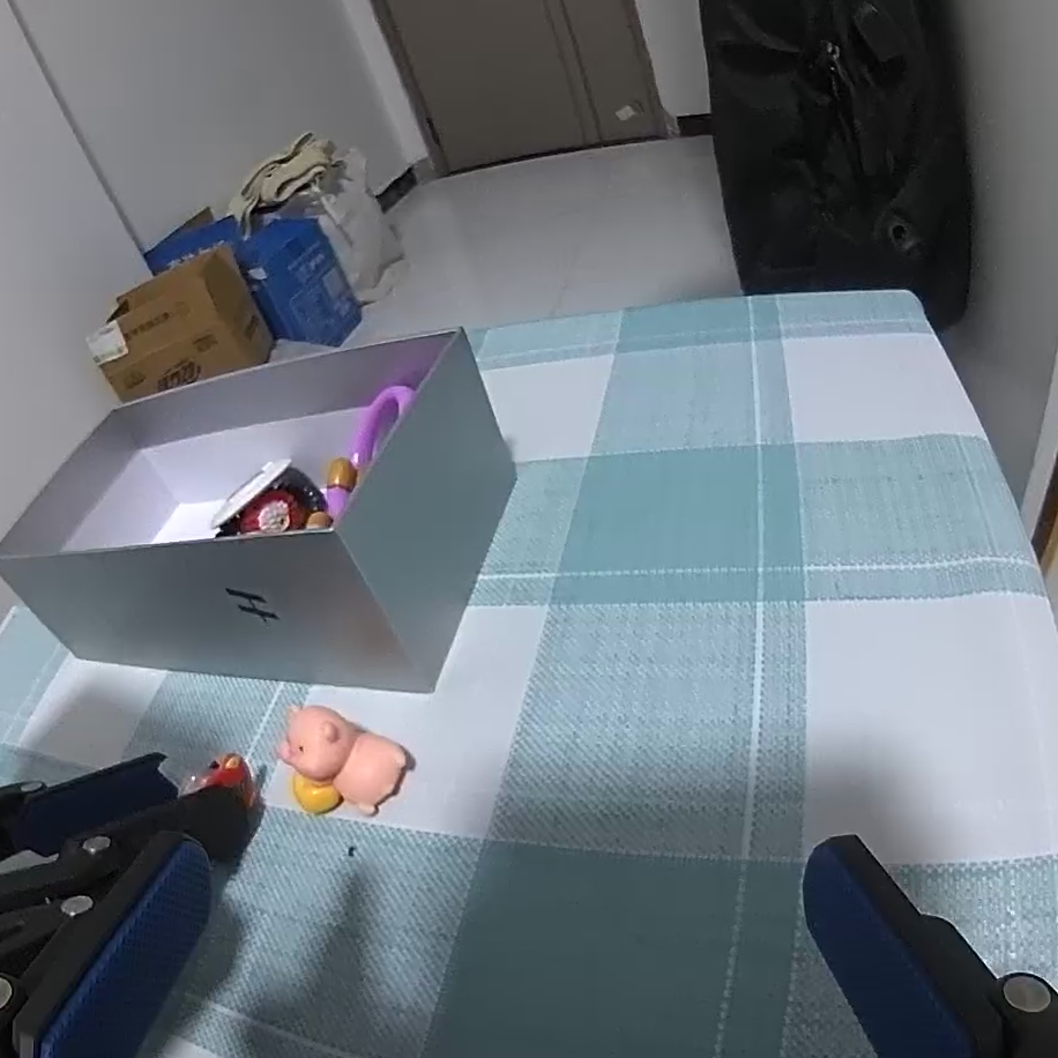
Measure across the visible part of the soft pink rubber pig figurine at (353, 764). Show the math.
True size ≈ 3.3 cm
Opposite edges: (285, 729), (397, 787)
Size in pixels = √((397 - 285)² + (787 - 729)²) = 126 px
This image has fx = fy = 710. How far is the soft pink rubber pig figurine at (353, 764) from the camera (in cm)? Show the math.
Distance = focal length · true size / size in pixels = 710 · 3.3 / 126 = 18.6 cm
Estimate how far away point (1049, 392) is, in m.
0.28
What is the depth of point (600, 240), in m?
1.42
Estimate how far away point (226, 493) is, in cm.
30.2
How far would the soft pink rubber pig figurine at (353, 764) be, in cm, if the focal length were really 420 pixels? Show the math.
Distance = focal length · true size / size in pixels = 420 · 3.3 / 126 = 11.0 cm
